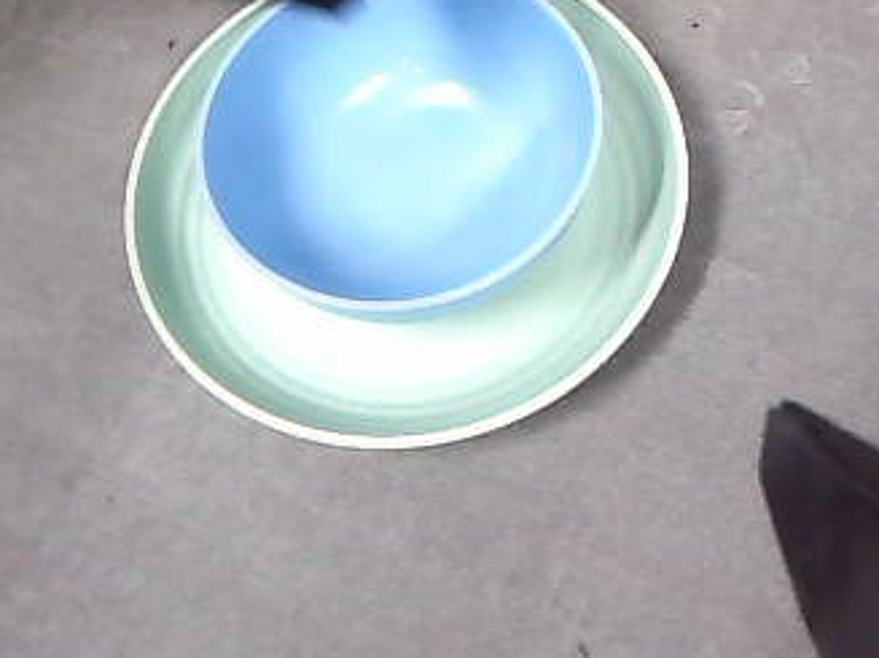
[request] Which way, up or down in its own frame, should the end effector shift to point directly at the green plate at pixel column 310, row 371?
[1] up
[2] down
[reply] [2]
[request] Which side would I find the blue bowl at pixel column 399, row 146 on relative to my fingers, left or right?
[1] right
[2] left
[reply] [1]
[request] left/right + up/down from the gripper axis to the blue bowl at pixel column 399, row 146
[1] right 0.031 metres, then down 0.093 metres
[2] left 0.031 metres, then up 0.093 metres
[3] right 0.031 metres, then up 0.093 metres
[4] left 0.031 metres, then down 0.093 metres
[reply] [1]
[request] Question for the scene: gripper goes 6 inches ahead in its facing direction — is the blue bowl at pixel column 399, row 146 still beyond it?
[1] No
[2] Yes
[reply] [2]
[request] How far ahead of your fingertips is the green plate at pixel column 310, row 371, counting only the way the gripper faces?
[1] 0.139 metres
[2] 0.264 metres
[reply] [2]
